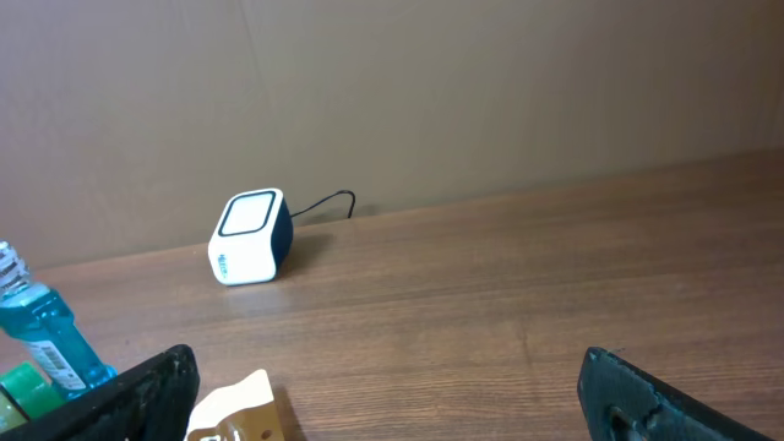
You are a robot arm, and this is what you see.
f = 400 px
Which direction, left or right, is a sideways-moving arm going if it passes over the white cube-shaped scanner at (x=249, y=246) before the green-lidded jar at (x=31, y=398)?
left

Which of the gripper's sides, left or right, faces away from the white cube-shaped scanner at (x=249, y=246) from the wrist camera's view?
right

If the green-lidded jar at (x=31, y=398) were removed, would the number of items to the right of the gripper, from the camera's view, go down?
no

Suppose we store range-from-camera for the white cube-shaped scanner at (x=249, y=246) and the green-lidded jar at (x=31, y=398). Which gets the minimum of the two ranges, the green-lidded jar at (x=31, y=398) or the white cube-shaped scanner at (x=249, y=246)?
the green-lidded jar

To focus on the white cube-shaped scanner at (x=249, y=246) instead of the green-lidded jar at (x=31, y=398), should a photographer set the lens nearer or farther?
farther

